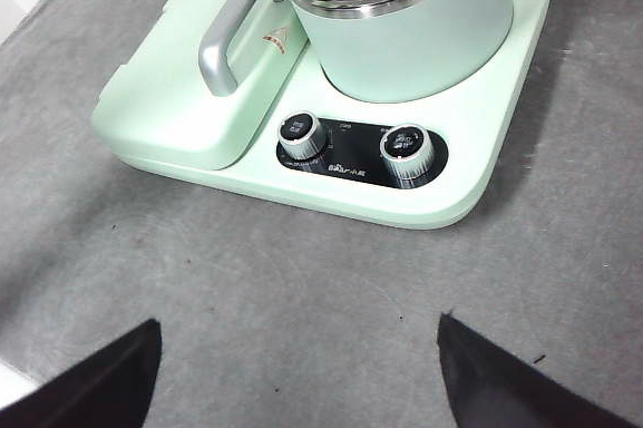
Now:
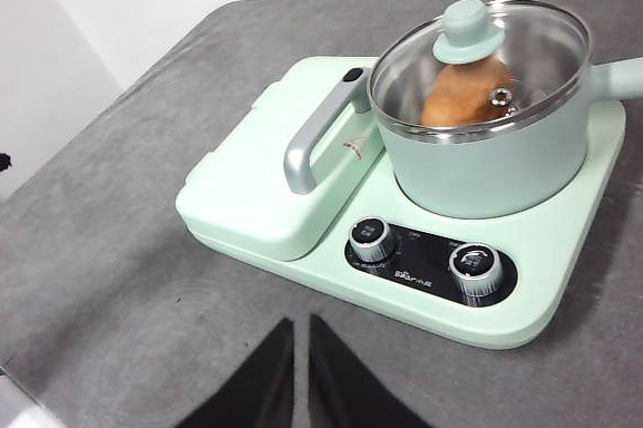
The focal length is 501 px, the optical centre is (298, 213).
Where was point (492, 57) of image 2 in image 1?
out of view
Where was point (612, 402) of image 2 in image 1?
[545, 264]
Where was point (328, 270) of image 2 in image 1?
[261, 174]
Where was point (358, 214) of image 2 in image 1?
[286, 111]
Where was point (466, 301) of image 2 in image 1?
[399, 185]
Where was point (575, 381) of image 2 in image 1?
[509, 249]
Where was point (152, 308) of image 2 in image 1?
[87, 239]
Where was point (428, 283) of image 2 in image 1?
[362, 173]
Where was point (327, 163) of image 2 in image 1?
[247, 60]
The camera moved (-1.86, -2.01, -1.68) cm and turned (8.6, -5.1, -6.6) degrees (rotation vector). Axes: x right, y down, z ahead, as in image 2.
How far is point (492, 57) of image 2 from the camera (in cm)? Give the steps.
Match in image 1: out of view, so can't triangulate
Depth by eye ≈ 35.7 cm
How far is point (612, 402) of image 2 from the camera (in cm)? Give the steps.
Match in image 1: (545, 264)
Lens distortion: small
With the camera's turn undone = (545, 264) rotated by (-8.6, 5.1, 6.6) degrees = (600, 380)
Parallax in y = 380 - 402 = -22 px
Pixels from centre = 380 - 213 = 167 px
Depth = (focal length × move down - pixels from centre × move ahead) / parallax = (501 × (-2.01) - 167 × (-1.68)) / (-22) = (-1007.01 - (-280.56)) / (-22) = -726.45 / (-22) = 33.0 cm
